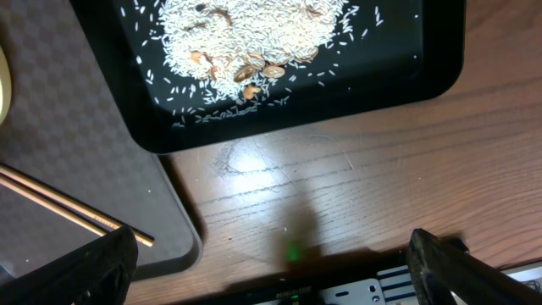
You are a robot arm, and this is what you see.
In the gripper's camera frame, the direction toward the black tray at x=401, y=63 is up.
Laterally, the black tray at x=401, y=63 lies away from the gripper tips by 116 millimeters to the right.
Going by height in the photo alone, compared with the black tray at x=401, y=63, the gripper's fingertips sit lower.
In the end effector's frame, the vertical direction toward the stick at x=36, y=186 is down.
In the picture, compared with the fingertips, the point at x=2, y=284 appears lower.
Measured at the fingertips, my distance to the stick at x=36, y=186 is 337 millimeters.
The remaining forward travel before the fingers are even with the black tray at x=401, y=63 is 179 millimeters.
